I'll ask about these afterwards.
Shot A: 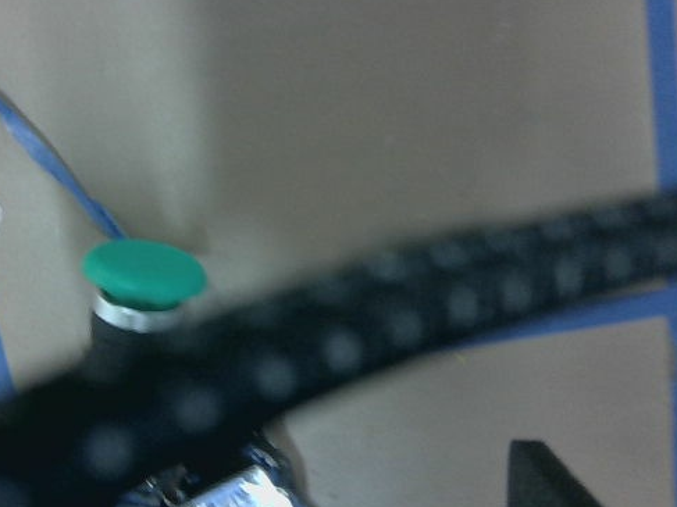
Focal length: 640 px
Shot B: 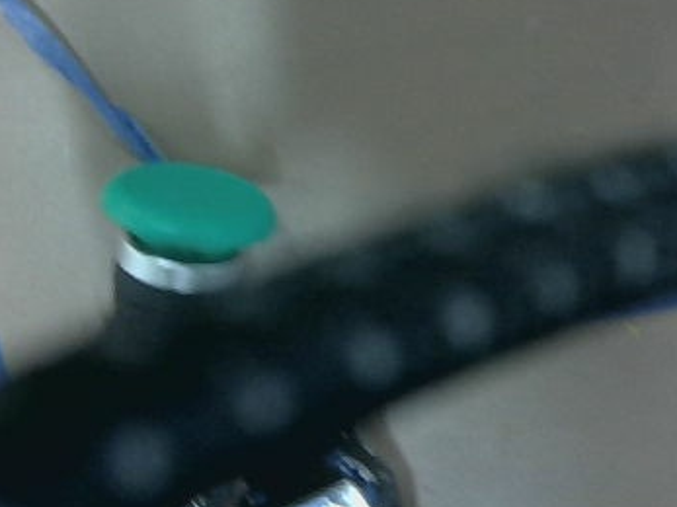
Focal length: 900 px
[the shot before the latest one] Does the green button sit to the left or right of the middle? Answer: left
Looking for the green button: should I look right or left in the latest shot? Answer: left
